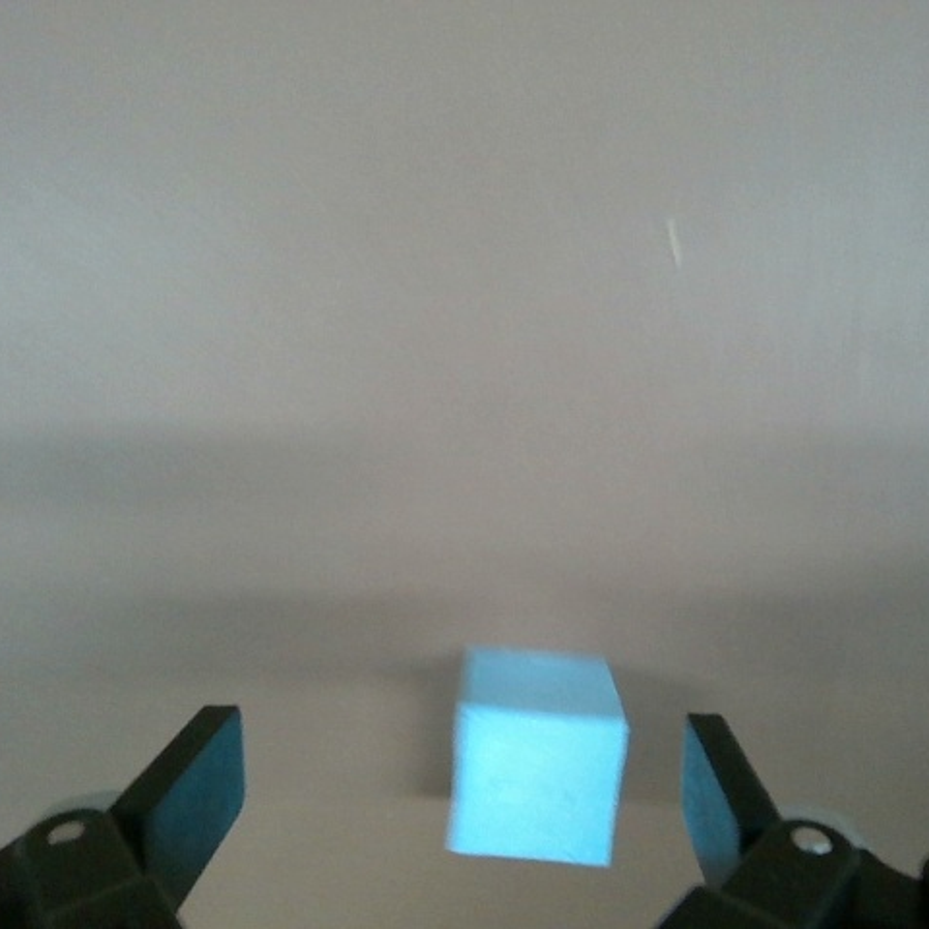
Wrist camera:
Would a 3 cm slot accommodate the blue block widthwise?
No
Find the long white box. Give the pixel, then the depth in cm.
I don't see the long white box anywhere in the frame.
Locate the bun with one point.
I don't see the bun anywhere in the frame.
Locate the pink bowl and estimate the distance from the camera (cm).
I can't tell, because I don't see any pink bowl.
